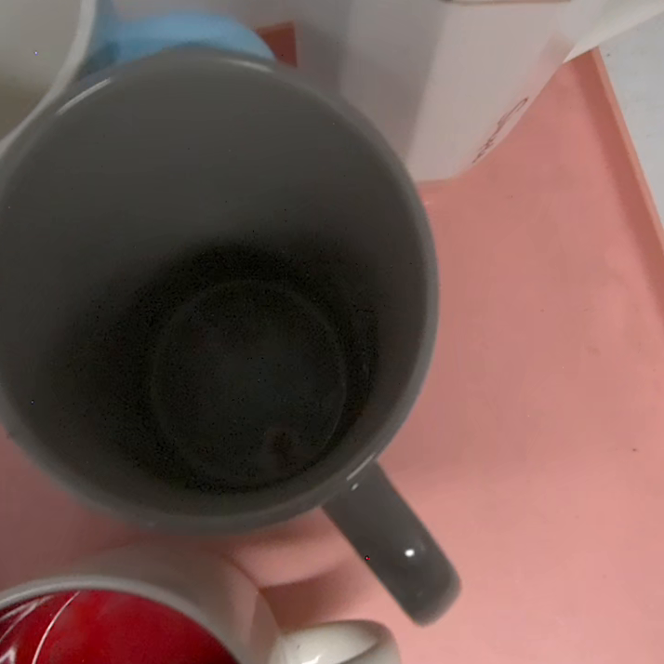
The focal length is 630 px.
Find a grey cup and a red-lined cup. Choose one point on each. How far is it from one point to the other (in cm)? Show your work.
Grey cup: at (275, 305), depth ≈ 22.2 cm
Red-lined cup: at (132, 650), depth ≈ 20.2 cm
Offset in the image plane ≈ 11.5 cm
Depth offset = 22.2 - 20.2 = 2.0 cm
Total distance = √(offset in the image plane² + depth offset²) = √(11.5² + 2.0²) = 11.7 cm
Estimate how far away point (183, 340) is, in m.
0.22
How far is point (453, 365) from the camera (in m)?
0.23
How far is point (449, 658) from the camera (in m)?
0.22
